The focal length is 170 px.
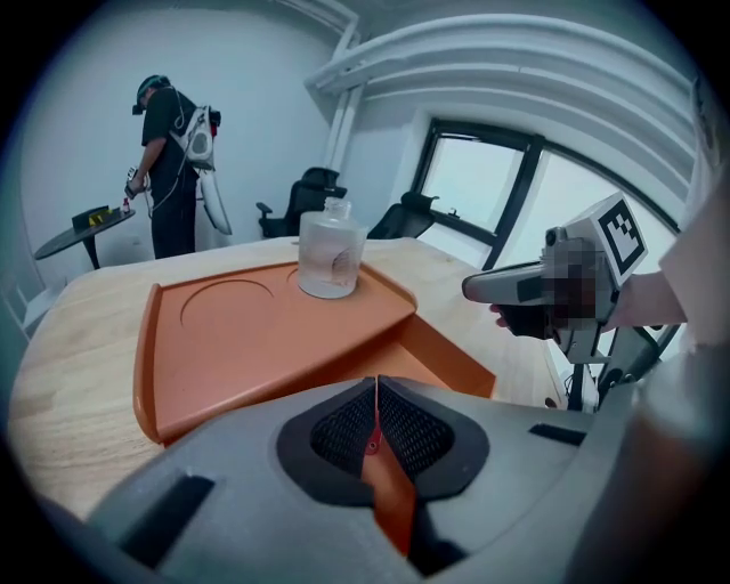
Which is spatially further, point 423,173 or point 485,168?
point 423,173

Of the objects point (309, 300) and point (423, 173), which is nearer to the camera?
point (309, 300)

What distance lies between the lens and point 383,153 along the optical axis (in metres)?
1.283

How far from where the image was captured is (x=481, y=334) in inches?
12.42

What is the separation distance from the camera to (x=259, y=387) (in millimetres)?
79

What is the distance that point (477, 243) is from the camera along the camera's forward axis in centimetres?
123.6

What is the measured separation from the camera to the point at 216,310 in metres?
0.111

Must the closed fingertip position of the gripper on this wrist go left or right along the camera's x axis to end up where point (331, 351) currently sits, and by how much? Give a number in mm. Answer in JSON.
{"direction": "left", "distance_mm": 35}

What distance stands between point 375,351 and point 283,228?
1.468 meters

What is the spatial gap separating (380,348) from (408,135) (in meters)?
1.636

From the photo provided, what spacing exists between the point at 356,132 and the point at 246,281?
205.7 cm

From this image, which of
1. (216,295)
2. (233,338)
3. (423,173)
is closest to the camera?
(233,338)

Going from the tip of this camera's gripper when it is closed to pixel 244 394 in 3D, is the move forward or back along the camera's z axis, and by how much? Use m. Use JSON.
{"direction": "back", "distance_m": 0.037}

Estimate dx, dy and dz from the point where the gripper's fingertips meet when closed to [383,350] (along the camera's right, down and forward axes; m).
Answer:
(0.010, 0.020, 0.100)

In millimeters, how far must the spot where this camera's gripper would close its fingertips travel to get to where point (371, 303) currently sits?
82

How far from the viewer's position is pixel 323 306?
157 mm

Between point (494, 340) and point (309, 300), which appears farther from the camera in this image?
point (494, 340)

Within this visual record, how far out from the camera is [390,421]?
0.274 ft

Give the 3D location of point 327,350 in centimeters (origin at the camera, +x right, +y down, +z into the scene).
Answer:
(-2.9, 4.1, 11.5)

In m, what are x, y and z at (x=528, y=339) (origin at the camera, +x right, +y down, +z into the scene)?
(0.410, 0.121, 0.344)

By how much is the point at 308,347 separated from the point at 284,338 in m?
0.019

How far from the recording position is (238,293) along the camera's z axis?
0.137m

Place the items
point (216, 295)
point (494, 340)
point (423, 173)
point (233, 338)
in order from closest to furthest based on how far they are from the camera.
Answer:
point (233, 338) < point (216, 295) < point (494, 340) < point (423, 173)

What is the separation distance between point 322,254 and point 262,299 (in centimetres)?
6.7

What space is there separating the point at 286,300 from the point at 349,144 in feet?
6.814

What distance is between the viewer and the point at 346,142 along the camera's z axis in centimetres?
132.3

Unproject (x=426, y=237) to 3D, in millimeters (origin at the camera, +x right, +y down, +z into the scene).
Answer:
(525, -513, 1532)
